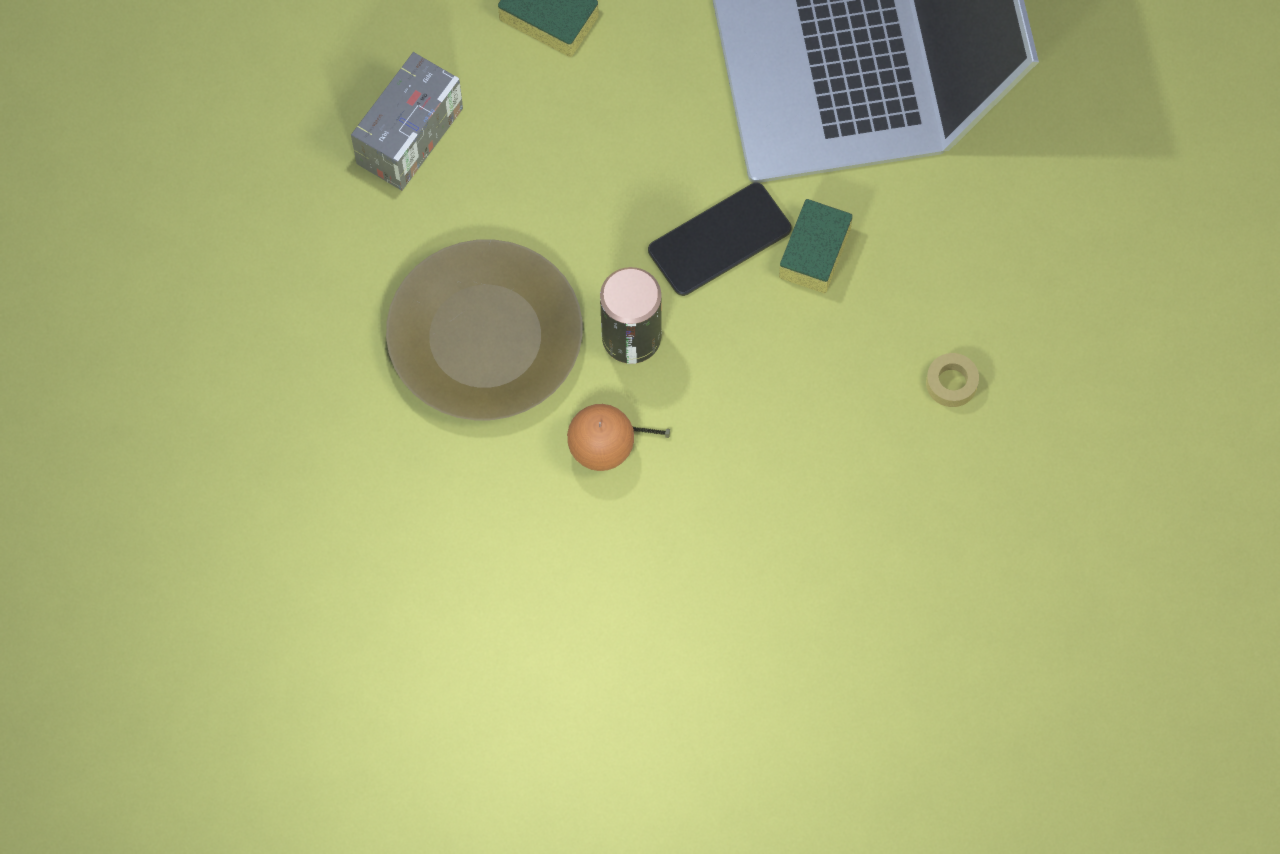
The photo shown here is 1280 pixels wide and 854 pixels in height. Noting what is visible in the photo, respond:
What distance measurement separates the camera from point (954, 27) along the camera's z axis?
3.574 m

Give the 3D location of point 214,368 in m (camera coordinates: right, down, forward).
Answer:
(-0.470, -0.065, 3.519)

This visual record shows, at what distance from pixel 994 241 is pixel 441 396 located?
64.4cm

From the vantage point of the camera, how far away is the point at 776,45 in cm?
364.6

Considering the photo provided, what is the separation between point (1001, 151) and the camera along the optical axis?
11.842 feet

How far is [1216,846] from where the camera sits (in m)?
3.319

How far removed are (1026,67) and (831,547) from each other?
0.559 metres

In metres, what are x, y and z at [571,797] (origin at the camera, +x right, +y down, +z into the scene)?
(-0.072, 0.389, 3.342)

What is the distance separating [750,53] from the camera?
11.950 ft

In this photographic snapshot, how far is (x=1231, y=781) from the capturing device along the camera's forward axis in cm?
334.4

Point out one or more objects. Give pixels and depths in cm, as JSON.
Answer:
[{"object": "box", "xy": [407, 121], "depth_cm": 354.2}]

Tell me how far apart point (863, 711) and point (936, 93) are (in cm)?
72.6

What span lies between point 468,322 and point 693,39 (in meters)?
0.435

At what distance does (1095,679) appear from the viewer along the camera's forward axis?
11.105 ft

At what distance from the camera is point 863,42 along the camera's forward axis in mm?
3647
